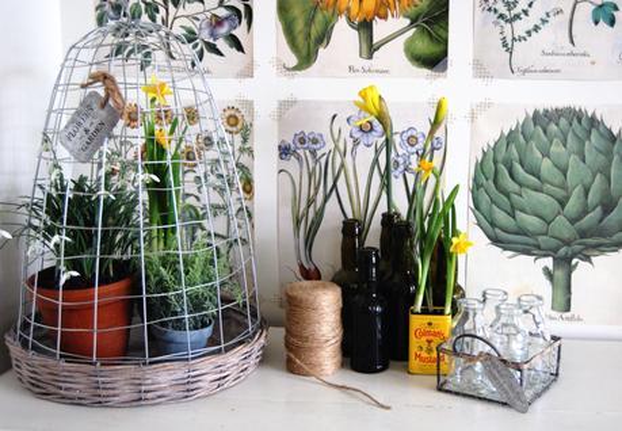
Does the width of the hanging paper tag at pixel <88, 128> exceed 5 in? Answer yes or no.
No.
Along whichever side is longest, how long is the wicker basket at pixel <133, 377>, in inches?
12 in, roughly.
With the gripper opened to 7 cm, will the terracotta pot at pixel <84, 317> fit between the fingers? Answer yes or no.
No.
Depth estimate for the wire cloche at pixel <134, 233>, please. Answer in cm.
145 cm or so.
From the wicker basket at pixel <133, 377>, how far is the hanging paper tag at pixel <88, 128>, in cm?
Approximately 31 cm.
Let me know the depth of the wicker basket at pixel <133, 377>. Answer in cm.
That's 135 cm.
